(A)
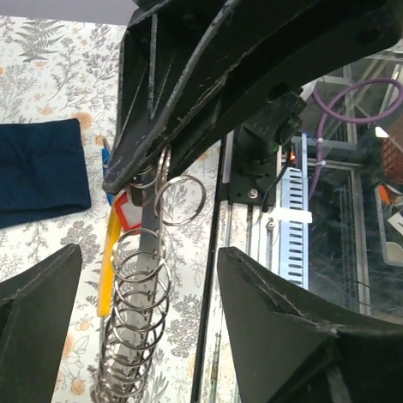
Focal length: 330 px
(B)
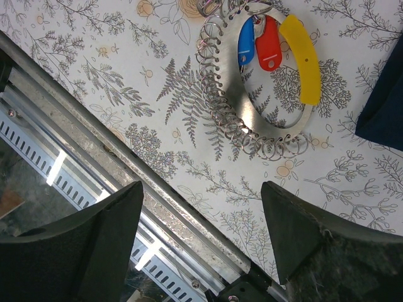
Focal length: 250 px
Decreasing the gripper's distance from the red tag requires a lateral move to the right.
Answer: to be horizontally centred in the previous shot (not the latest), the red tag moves right.
